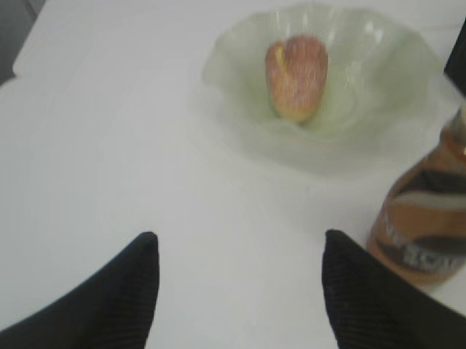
how far to the bread from the fingertips
I need it in meters. Format: JSON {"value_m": 0.267}
If the gripper were to line up with the coffee bottle, would it shift left or right? Format: JSON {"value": "right"}
Please estimate how far the coffee bottle lies ahead of the gripper tips along its pointing axis. I need it in meters. Format: JSON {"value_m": 0.069}
